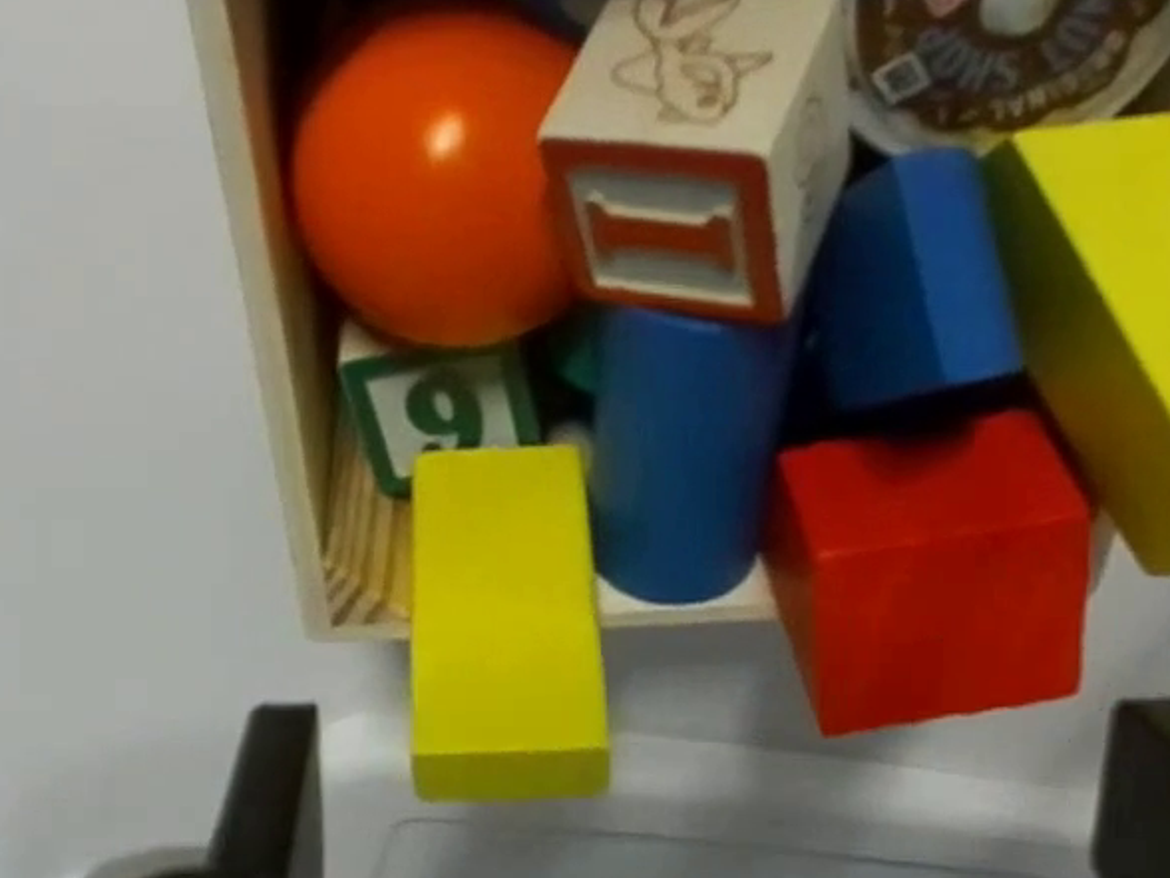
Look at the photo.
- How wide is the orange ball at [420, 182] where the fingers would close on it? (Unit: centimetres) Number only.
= 3.5
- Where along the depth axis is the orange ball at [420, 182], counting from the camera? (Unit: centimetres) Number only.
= 19.1
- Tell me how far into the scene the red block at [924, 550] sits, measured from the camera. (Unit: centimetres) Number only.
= 20.0
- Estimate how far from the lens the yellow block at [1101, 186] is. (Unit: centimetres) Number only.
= 18.1
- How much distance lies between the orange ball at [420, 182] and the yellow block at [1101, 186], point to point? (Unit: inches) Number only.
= 3.4
